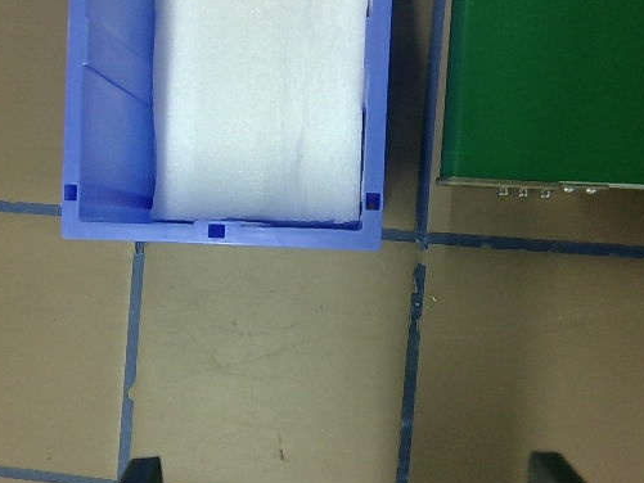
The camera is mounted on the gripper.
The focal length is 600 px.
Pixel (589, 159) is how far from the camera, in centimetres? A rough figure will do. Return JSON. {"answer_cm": 41}
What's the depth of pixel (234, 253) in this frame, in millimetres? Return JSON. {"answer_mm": 502}
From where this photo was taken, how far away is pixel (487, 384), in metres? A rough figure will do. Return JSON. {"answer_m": 0.49}
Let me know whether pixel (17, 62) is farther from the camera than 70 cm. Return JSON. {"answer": false}
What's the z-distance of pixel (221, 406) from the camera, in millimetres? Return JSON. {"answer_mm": 504}
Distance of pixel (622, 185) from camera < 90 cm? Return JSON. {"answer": true}
